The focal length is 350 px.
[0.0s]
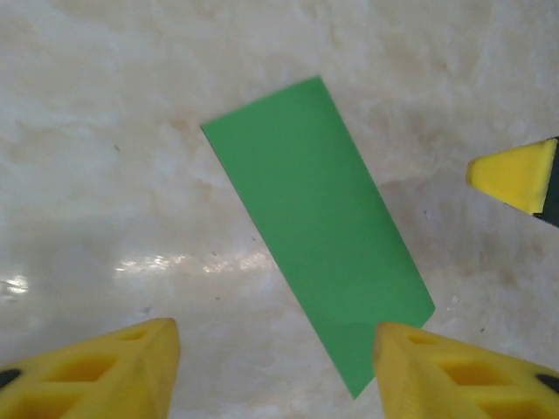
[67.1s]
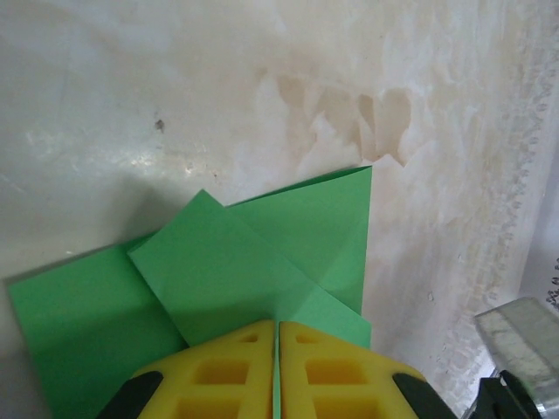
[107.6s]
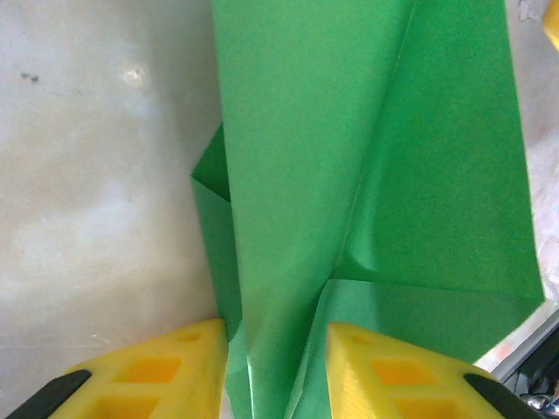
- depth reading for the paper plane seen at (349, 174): 85 millimetres.
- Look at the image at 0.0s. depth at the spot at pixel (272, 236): 209 millimetres.
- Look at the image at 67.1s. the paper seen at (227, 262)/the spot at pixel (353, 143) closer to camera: The paper seen at (227, 262).
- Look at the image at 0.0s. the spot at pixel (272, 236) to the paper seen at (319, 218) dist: 38 millimetres.
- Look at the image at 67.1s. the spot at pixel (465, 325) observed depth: 300 millimetres.
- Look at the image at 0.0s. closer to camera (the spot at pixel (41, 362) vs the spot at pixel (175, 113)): The spot at pixel (41, 362).
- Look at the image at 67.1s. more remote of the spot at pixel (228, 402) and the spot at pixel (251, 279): The spot at pixel (251, 279).
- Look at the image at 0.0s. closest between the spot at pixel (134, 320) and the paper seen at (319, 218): The spot at pixel (134, 320).
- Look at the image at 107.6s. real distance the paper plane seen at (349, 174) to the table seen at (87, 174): 58 millimetres.
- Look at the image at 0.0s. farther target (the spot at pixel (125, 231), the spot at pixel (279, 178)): The spot at pixel (279, 178).
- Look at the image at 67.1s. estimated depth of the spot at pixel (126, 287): 62 millimetres.
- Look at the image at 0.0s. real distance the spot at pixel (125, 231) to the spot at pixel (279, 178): 96 millimetres.
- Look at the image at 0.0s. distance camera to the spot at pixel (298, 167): 226 millimetres.
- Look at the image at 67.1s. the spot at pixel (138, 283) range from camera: 64 millimetres.
